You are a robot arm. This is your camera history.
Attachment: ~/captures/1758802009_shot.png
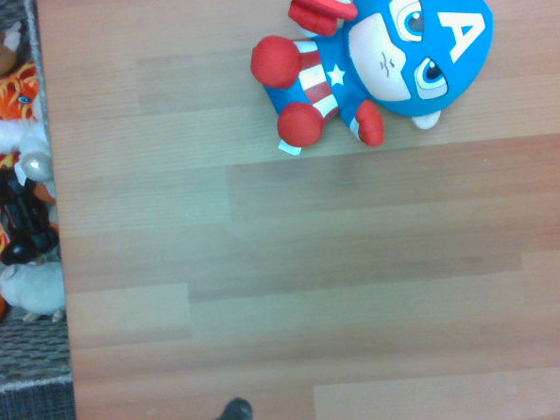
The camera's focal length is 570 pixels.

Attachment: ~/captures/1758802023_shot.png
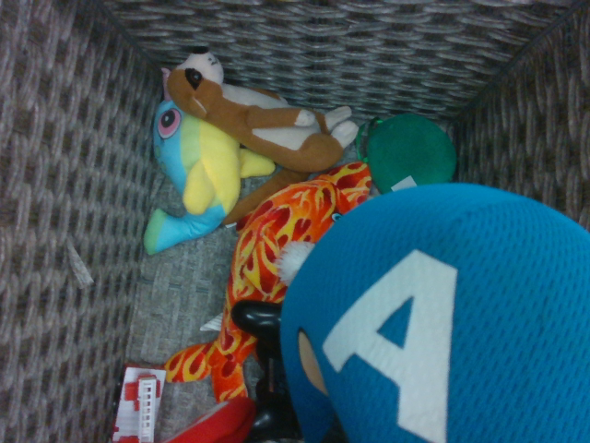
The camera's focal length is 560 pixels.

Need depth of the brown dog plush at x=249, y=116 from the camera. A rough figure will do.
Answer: 0.54 m
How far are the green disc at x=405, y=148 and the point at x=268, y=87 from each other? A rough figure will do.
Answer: 0.16 m
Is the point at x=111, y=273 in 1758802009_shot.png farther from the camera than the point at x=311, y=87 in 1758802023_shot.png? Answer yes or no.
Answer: No
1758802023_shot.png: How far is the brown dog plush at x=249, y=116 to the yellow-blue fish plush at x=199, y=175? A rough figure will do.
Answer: 0.08 m
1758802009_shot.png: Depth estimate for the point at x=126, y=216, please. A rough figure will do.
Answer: 0.43 m
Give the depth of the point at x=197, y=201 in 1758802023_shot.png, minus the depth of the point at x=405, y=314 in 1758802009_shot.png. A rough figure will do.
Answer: 0.15 m
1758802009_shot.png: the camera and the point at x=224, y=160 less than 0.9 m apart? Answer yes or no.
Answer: Yes
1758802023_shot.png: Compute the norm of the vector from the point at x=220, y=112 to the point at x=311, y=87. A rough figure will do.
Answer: 0.10 m
